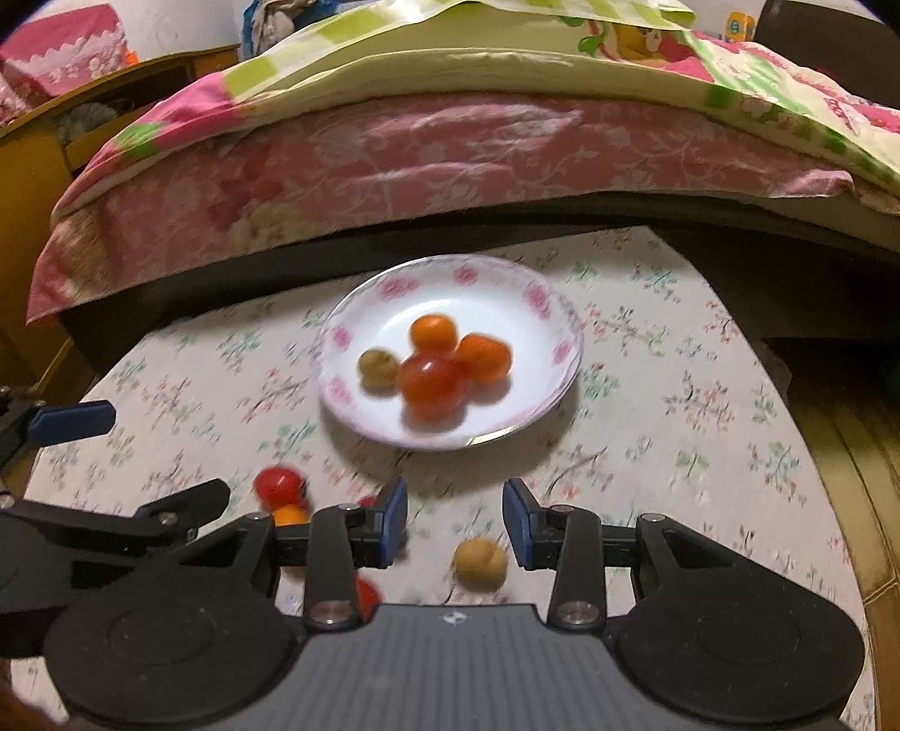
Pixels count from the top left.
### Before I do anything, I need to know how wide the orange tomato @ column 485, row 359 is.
around 35 mm

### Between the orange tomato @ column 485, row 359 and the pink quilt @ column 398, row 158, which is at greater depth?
the pink quilt

